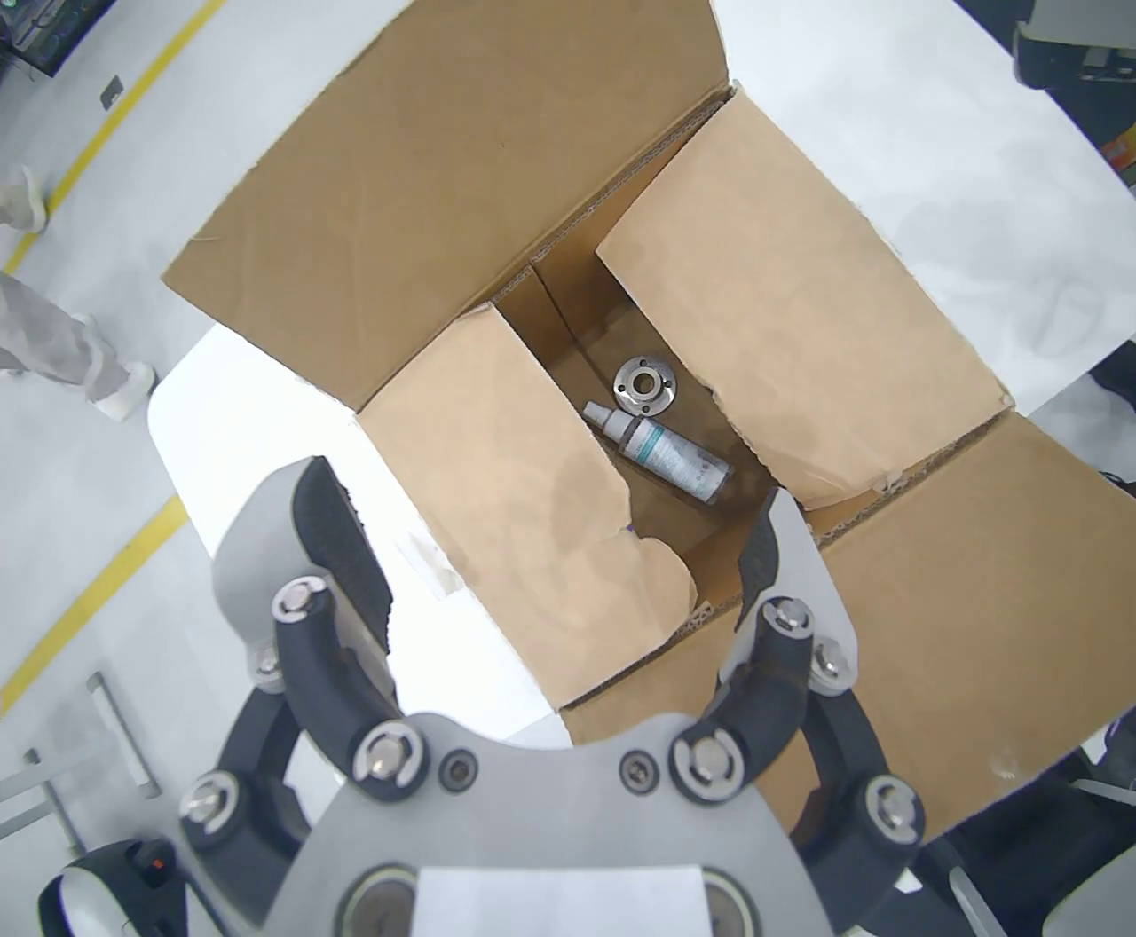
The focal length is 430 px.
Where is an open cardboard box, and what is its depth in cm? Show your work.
Location: (800, 330)
Endpoints: (486, 608), (888, 249)
Size in pixels = √((888 - 486)² + (608 - 249)²) = 539 px
True size ≈ 30.5 cm
Depth = focal length · true size / size in pixels = 430 · 30.5 / 539 = 24.3 cm
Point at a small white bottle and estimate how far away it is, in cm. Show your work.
Location: (659, 452)
Endpoints: (585, 407), (723, 488)
Size in pixels = √((723 - 585)² + (488 - 407)²) = 160 px
True size ≈ 13.8 cm
Depth = focal length · true size / size in pixels = 430 · 13.8 / 160 = 37.1 cm
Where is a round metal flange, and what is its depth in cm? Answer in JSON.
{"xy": [645, 381], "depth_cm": 39.6}
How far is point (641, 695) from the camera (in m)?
0.240
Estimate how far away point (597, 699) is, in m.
0.249
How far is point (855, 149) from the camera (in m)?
0.358
